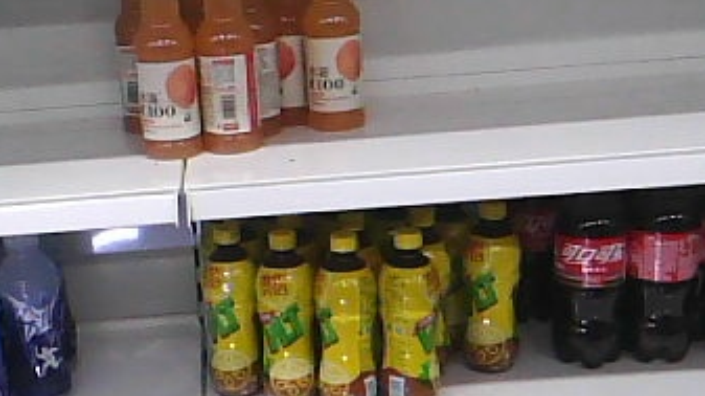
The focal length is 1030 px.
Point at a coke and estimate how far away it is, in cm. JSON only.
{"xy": [590, 229], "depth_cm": 115.6}
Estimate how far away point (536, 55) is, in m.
1.294
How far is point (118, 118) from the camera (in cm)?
129.6
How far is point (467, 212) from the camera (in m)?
1.185
